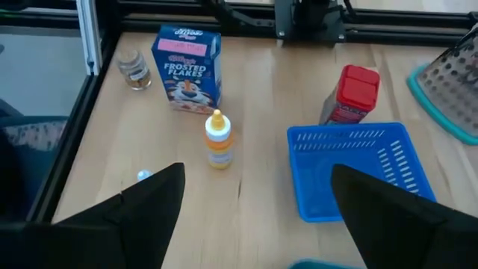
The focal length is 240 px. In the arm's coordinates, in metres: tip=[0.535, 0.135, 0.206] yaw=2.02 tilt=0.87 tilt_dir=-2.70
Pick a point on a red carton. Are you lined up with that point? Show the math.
Red carton: at (352, 94)
Going straight down, the gripper lands at: (246, 234)
Error right in the image ≈ 0.130 m
Error up in the image ≈ 0.150 m
Image right, in the arm's axes = (cos(yaw), sin(yaw)) = (cos(2.02), sin(2.02)) = (-0.434, 0.901)
Image up, in the arm's axes = (-sin(yaw), cos(yaw)) = (-0.901, -0.434)
Move = error right × image right + error up × image up = 0.130 × (-0.434, 0.901) + 0.150 × (-0.901, -0.434) = (-0.192, 0.052) m
New position = tip + move = (0.535, 0.135) + (-0.192, 0.052) = (0.343, 0.187) m
Distance to move = √((-0.192)² + 0.052²) = 0.199 m
Lined up (within 0.02 m)? 0.199 ≥ 0.02, so no
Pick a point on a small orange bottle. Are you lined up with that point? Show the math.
Small orange bottle: at (217, 140)
Going straight down, the gripper lands at: (246, 234)
Error right in the image ≈ -0.032 m
Error up in the image ≈ 0.083 m
Image right, in the arm's axes = (cos(yaw), sin(yaw)) = (cos(2.02), sin(2.02)) = (-0.434, 0.901)
Image up, in the arm's axes = (-sin(yaw), cos(yaw)) = (-0.901, -0.434)
Move = error right × image right + error up × image up = -0.032 × (-0.434, 0.901) + 0.083 × (-0.901, -0.434) = (-0.061, -0.065) m
New position = tip + move = (0.535, 0.135) + (-0.061, -0.065) = (0.474, 0.070) m
Distance to move = √((-0.061)² + (-0.065)²) = 0.089 m
Lined up (within 0.02 m)? 0.089 ≥ 0.02, so no
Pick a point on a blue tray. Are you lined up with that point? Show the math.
Blue tray: at (343, 134)
Going straight down, the gripper lands at: (246, 234)
Error right in the image ≈ 0.129 m
Error up in the image ≈ 0.116 m
Image right, in the arm's axes = (cos(yaw), sin(yaw)) = (cos(2.02), sin(2.02)) = (-0.434, 0.901)
Image up, in the arm's axes = (-sin(yaw), cos(yaw)) = (-0.901, -0.434)
Move = error right × image right + error up × image up = 0.129 × (-0.434, 0.901) + 0.116 × (-0.901, -0.434) = (-0.161, 0.066) m
New position = tip + move = (0.535, 0.135) + (-0.161, 0.066) = (0.374, 0.201) m
Distance to move = √((-0.161)² + 0.066²) = 0.174 m
Lined up (within 0.02 m)? 0.174 ≥ 0.02, so no
